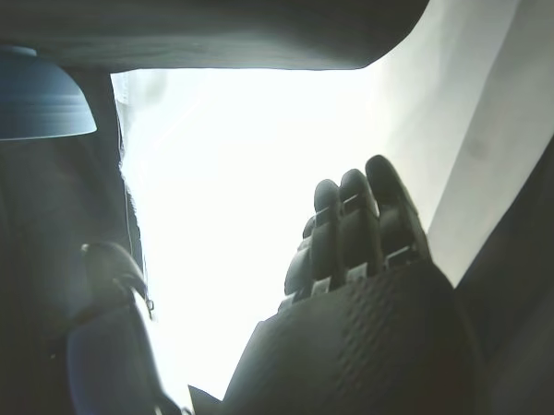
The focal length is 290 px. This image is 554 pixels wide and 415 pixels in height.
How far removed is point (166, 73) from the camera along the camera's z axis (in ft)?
1.397

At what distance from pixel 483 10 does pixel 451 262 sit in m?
0.222

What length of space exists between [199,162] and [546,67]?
41.0cm

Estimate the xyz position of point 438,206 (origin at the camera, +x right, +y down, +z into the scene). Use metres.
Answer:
(0.151, -0.001, 0.262)

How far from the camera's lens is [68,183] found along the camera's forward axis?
0.569m

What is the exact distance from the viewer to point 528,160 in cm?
22.0

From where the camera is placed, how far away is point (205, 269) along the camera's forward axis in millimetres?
552

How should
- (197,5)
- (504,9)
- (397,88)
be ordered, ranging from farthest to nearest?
1. (397,88)
2. (504,9)
3. (197,5)

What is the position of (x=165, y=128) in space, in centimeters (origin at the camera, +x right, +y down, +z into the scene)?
(-17.4, -12.4, 46.8)

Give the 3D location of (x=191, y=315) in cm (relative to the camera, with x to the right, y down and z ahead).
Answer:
(-18.6, 23.7, 64.4)

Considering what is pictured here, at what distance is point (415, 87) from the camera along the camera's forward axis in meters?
0.251

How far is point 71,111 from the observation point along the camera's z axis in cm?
26.2

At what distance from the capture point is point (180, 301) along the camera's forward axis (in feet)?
2.133

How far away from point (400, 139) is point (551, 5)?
139 mm

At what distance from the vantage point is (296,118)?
13.23 inches

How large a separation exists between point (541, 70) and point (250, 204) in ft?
1.131

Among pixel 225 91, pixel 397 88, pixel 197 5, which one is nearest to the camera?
pixel 197 5

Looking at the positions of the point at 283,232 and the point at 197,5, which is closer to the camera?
the point at 197,5

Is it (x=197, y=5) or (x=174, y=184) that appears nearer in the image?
(x=197, y=5)

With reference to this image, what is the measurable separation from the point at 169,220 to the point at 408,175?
0.434 meters

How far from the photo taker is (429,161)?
0.257 meters

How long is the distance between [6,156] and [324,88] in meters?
0.566
